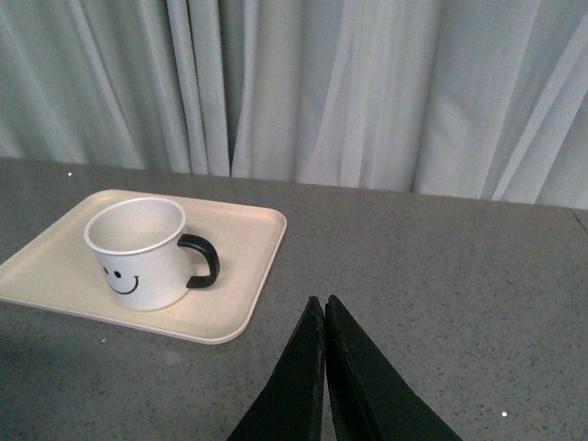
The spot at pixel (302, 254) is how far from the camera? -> about 46.1 cm
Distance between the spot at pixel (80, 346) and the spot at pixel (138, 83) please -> about 41.8 cm
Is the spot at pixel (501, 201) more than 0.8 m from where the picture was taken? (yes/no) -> no
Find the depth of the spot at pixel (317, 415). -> about 6.2 cm
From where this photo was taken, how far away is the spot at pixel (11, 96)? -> about 62.6 cm
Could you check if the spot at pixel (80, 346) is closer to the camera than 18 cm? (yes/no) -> no
